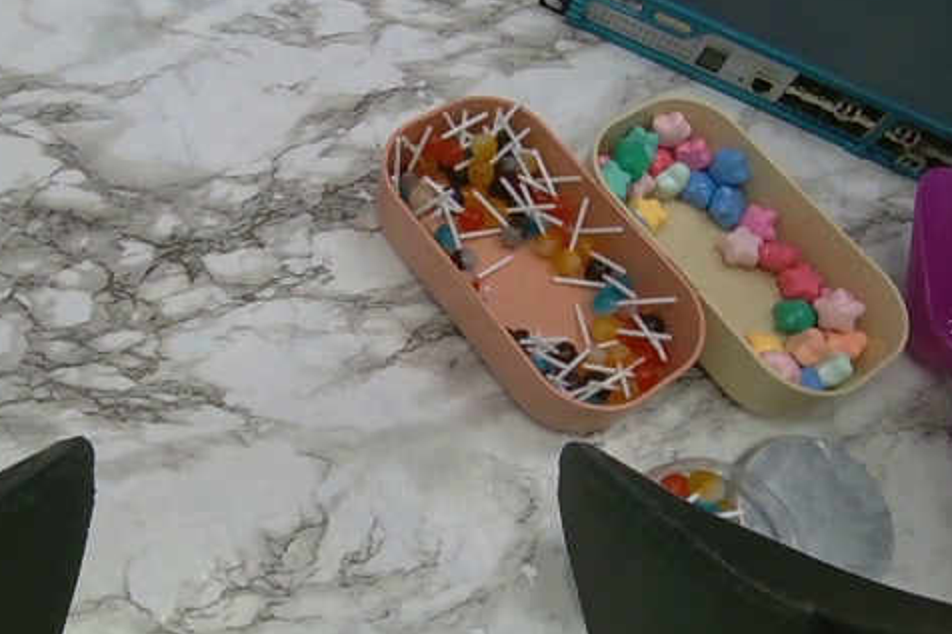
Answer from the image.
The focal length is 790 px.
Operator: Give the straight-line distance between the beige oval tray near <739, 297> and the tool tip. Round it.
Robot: Approximately 37 cm
